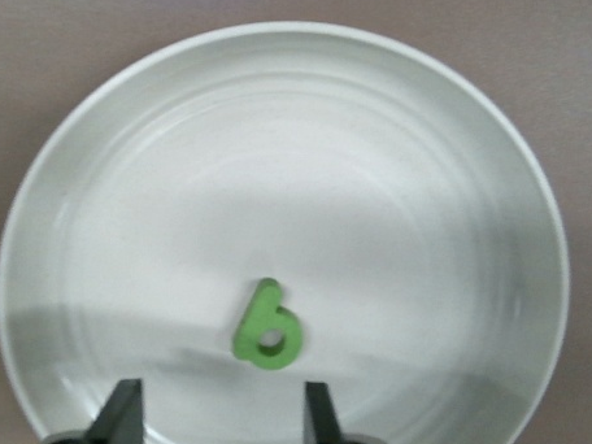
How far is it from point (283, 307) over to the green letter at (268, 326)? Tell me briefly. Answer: roughly 0.011 m
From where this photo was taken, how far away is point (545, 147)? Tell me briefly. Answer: Estimated at 0.196 m.
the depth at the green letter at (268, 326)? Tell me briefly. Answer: Around 0.189 m.
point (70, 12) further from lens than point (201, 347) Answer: no
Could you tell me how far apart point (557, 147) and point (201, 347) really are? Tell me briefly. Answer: Roughly 0.156 m.
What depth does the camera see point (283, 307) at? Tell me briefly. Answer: Roughly 0.195 m.
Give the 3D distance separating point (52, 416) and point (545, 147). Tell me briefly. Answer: 0.210 m
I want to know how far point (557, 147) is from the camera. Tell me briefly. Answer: The camera is 0.196 m from point (557, 147).
